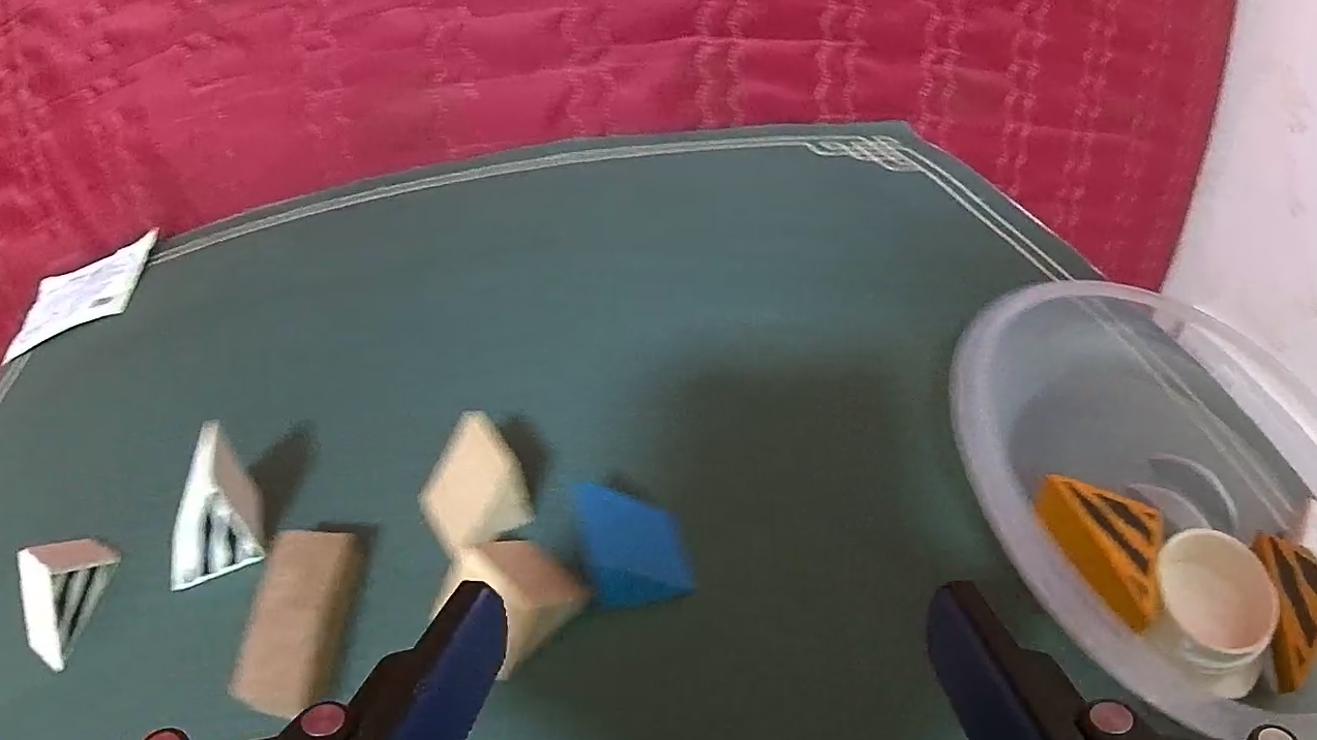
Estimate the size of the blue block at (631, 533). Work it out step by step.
Physical size ≈ 3.4 cm
Edge pixels: (625, 493), (642, 606)
Size in pixels = √((642 − 625)² + (606 − 493)²) = 114 px
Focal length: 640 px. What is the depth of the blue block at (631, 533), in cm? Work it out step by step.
Distance from the camera = focal length × physical size ÷ size in pixels = 640 × 3.4 ÷ 114 = 19.1 cm
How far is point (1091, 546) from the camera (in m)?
0.165
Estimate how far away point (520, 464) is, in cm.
21.6
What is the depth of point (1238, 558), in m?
0.154
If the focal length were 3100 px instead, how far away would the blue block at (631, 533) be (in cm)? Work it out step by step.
Distance from the camera = focal length × physical size ÷ size in pixels = 3100 × 3.4 ÷ 114 = 92.5 cm
